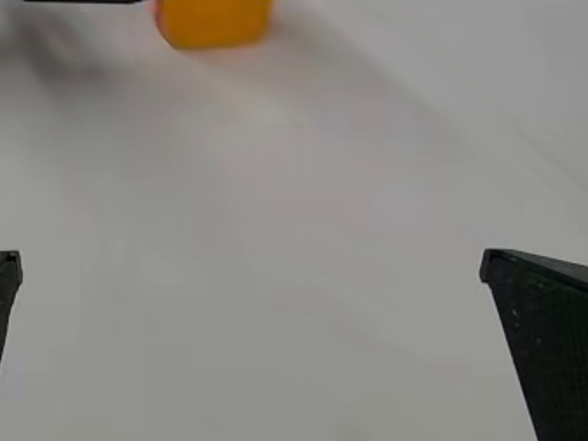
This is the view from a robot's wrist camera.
Q: At what distance from the camera does pixel (x=314, y=44) appear?
1) 372 mm
2) 233 mm
A: 1
Q: closer one? pixel (x=574, y=387) / pixel (x=53, y=46)
1) pixel (x=53, y=46)
2) pixel (x=574, y=387)
A: 2
Q: Calculate the distance from pixel (x=150, y=63) to pixel (x=498, y=223).
1) 175 mm
2) 380 mm
A: 1
Q: What's the distance between pixel (x=53, y=46) and pixel (x=314, y=44)?
1) 272 mm
2) 138 mm
3) 35 mm
4) 70 mm
A: 2
Q: Report the point-to-point distance between pixel (x=119, y=56) and pixel (x=79, y=39).
1) 42 mm
2) 25 mm
A: 2
